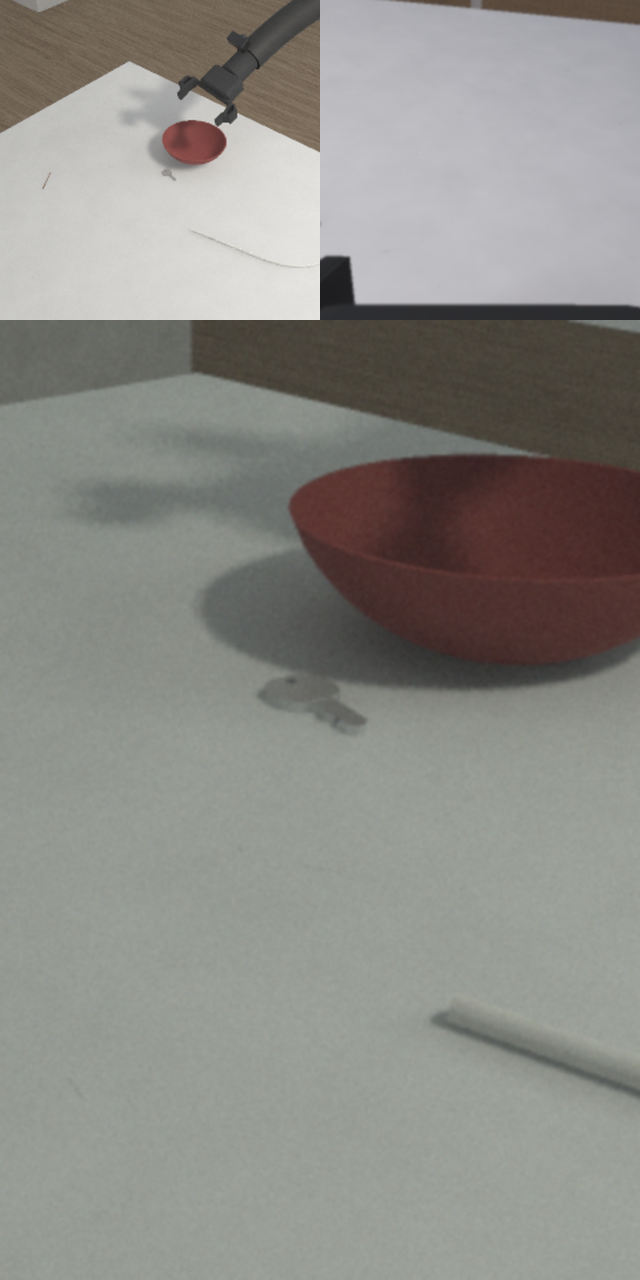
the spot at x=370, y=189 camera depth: 0.441 meters
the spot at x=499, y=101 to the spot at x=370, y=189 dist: 0.241 meters
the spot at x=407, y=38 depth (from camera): 0.791 meters
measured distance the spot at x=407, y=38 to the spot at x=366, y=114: 0.270 meters
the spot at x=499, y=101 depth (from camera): 0.616 meters
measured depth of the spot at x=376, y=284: 0.342 meters
